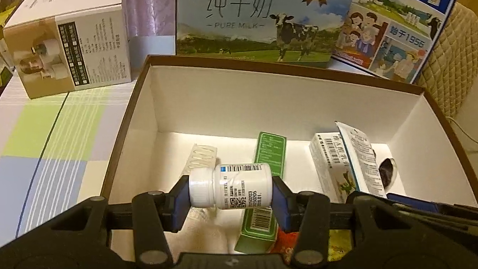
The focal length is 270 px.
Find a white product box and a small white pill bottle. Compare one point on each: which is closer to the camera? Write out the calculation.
White product box: at (65, 34), depth ≈ 29.1 cm
Small white pill bottle: at (228, 185), depth ≈ 13.9 cm
Depths: 13.9 < 29.1
Closer to the camera: small white pill bottle
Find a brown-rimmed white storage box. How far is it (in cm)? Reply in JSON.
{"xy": [186, 100], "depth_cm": 29.3}
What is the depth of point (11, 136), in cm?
28.7
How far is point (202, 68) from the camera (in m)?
0.262
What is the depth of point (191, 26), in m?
0.350
